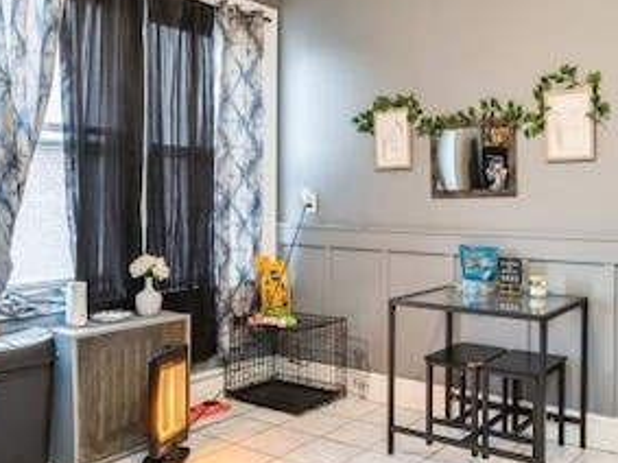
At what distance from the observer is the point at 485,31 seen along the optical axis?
3476mm

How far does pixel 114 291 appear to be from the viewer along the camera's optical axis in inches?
143

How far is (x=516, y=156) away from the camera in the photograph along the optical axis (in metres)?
3.39

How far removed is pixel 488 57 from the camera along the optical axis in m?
3.47

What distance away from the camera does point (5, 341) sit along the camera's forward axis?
306 centimetres

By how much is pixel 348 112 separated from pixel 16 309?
213 centimetres

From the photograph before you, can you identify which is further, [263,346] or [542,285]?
[263,346]

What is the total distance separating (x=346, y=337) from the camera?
13.9 feet

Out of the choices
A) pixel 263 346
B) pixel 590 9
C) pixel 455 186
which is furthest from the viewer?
pixel 263 346

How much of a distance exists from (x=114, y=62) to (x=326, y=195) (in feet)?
4.85

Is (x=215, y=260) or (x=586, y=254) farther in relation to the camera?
(x=215, y=260)

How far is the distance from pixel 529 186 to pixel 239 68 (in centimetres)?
202

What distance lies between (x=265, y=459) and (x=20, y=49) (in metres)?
2.23

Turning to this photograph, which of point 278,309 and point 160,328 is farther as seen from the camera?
point 278,309

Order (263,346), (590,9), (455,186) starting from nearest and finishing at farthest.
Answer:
(590,9) < (455,186) < (263,346)

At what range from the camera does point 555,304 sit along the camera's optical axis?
2.94 metres

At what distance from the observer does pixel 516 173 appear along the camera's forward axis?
3.39 meters

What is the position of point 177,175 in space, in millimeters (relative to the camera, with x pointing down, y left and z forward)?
(-326, 721, 3940)

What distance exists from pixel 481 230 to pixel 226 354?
1.78 m

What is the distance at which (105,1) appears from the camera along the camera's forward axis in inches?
140

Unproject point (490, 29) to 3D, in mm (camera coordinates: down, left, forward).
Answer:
(-1127, -1017, 3457)

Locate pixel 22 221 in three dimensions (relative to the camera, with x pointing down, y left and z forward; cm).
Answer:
(-5, 133, 341)

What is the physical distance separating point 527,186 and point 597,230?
45 centimetres
